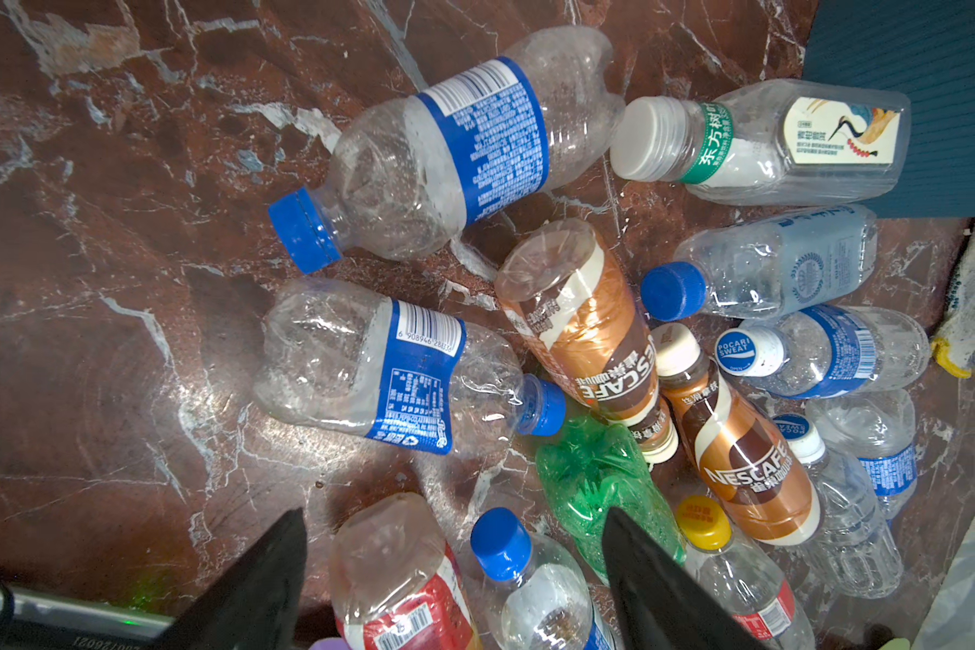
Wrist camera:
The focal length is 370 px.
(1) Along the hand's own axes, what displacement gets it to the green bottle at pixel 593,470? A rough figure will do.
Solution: 0.08 meters right, 0.06 meters down, 0.08 meters forward.
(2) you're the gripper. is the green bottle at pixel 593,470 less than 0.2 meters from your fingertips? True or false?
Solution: True.
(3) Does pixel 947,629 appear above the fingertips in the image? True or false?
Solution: False.
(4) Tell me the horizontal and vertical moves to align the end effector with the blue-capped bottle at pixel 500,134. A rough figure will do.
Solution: 0.02 meters right, 0.09 meters up.
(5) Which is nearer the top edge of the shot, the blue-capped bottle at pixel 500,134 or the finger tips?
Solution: The blue-capped bottle at pixel 500,134.
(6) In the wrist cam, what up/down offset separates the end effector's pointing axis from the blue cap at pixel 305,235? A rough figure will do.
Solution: 0.05 meters up.
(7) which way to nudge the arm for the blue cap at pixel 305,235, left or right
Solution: Left.
